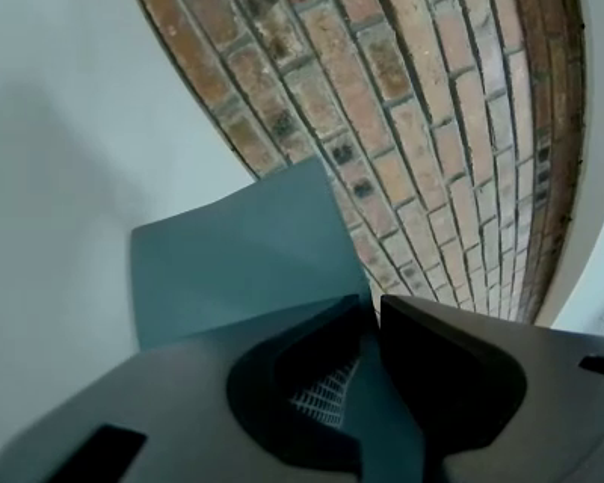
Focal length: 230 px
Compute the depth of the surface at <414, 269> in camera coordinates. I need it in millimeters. 544 mm
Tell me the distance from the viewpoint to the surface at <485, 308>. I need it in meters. 0.761 m
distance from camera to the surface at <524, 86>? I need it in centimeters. 21.5 cm
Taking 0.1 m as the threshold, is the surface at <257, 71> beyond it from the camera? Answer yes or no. Yes
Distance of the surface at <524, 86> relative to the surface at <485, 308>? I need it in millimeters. 872 mm
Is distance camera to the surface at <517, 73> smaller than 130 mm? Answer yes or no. No
